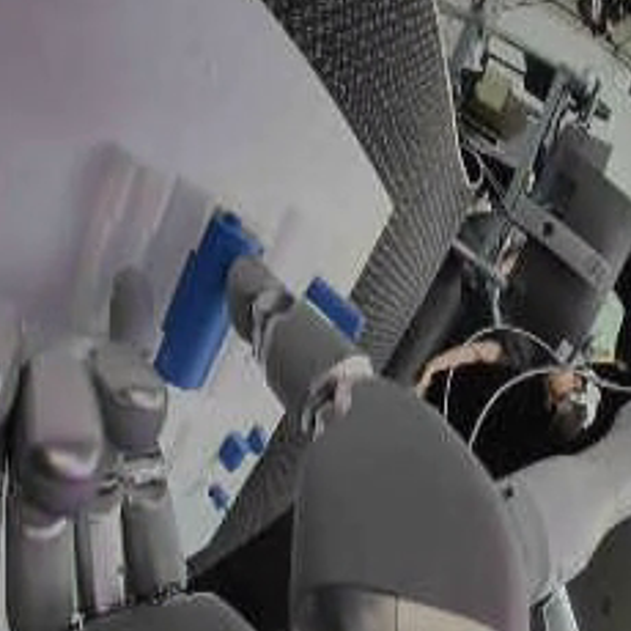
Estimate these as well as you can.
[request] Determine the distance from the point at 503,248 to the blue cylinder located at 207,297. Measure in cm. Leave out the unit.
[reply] 131.1
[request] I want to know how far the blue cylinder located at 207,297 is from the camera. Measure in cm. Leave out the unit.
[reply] 13.7
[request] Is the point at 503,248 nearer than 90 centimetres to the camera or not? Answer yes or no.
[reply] No
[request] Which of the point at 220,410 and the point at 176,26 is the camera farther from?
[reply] point at 220,410
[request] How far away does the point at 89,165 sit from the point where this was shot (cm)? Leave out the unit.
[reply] 9.8
